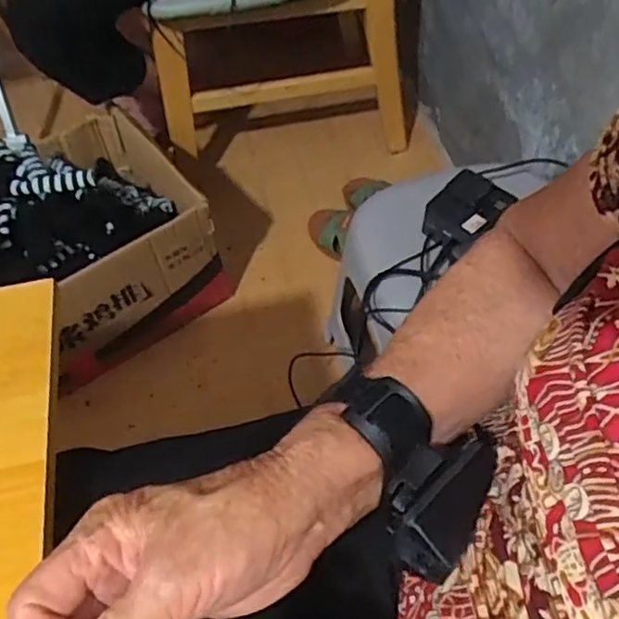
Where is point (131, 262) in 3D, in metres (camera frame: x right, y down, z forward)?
(-0.242, -0.063, 0.859)

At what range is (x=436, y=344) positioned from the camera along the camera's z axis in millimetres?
319

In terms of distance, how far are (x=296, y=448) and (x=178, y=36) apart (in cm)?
85.4

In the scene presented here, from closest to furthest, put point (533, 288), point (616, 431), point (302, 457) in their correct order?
1. point (616, 431)
2. point (302, 457)
3. point (533, 288)

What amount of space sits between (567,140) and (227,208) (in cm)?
62.1

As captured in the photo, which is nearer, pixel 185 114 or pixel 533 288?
pixel 533 288

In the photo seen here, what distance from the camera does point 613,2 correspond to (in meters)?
0.68

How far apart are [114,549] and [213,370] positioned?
2.383ft

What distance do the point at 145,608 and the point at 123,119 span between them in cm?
90.0

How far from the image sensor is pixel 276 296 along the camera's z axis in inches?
41.60

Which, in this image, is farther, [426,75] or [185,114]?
[426,75]

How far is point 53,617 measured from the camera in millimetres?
240

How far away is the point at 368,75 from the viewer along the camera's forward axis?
1.18 metres

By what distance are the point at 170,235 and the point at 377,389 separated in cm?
62.7

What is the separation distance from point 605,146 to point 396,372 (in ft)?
0.46

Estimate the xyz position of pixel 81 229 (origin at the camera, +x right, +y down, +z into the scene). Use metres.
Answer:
(-0.315, -0.111, 0.875)

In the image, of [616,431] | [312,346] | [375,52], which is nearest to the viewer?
[616,431]

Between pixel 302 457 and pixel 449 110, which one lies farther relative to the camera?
pixel 449 110

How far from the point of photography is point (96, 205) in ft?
2.96

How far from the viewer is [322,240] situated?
3.593 feet

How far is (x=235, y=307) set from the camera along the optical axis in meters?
1.04

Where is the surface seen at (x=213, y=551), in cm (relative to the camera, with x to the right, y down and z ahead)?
(-3.6, 9.0, 23.6)

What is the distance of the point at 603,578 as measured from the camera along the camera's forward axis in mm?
237
